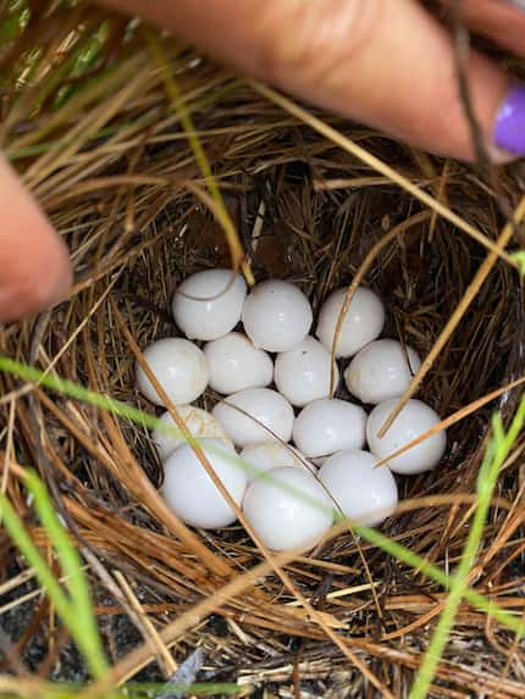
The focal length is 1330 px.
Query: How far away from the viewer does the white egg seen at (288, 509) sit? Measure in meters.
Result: around 0.392m
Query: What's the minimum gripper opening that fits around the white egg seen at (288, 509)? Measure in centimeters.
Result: around 2.5cm
